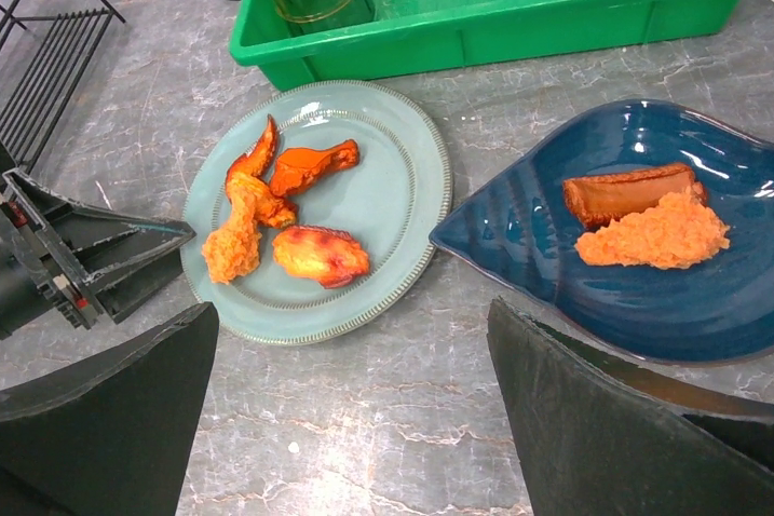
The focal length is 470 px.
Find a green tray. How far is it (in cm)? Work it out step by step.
Position in the image: (429, 35)
Opposite edges: (230, 44), (640, 44)
Span in pixels = 640 - 230 = 410 px
Actual span ≈ 31.0 cm
Distance = focal length · actual span / span in pixels = 470 · 31.0 / 410 = 35.5 cm
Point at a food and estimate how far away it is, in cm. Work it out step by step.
Position in the image: (321, 254)
Opposite edges: (273, 248), (369, 266)
Span in pixels = √((369 - 273)² + (266 - 248)²) = 98 px
Actual span ≈ 7.2 cm
Distance = focal length · actual span / span in pixels = 470 · 7.2 / 98 = 34.5 cm
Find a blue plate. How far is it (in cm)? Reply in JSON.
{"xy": [711, 313], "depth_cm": 24.0}
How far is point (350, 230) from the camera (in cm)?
35.0
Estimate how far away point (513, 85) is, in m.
0.353
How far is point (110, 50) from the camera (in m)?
0.552
